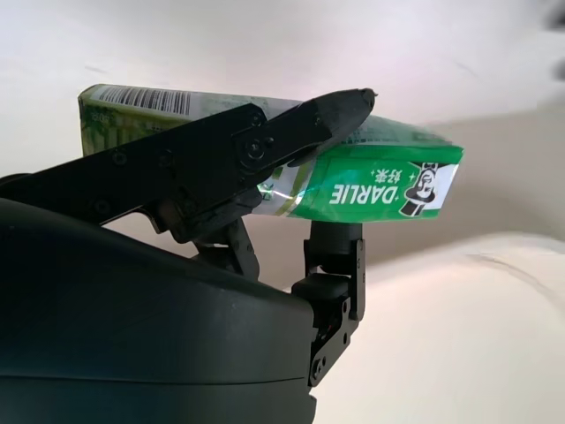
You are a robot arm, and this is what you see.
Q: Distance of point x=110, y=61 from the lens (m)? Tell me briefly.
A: Its depth is about 0.314m.
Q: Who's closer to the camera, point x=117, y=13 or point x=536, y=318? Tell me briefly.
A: Point x=117, y=13 is in front.
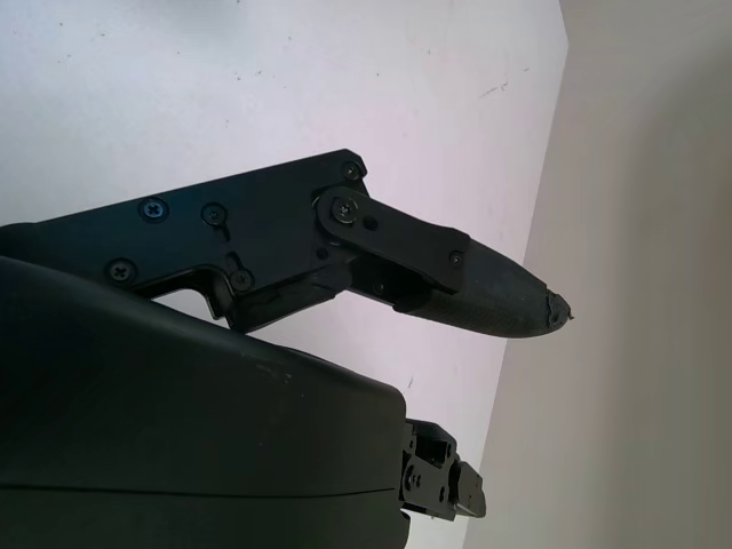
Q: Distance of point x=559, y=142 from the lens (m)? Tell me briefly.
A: Its depth is about 0.663m.
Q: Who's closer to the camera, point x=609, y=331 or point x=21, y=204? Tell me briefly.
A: Point x=21, y=204 is in front.
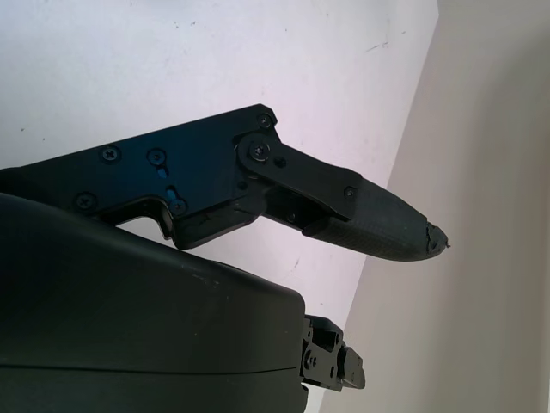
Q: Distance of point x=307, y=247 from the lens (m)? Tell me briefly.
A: Its depth is about 0.394m.
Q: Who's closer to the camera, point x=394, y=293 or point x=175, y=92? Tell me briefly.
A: Point x=175, y=92 is in front.
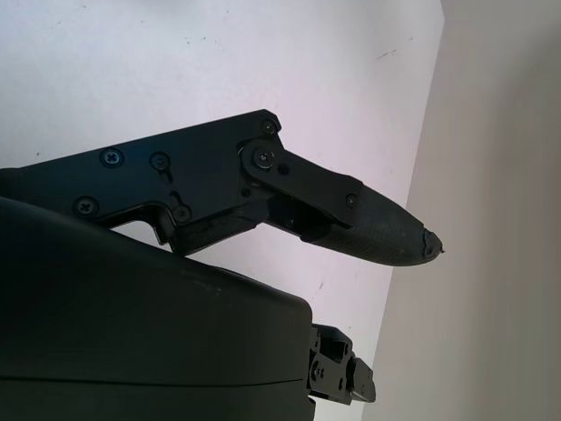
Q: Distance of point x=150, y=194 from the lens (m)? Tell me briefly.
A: Its depth is about 0.074m.
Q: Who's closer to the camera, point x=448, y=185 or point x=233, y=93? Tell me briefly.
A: Point x=233, y=93 is in front.
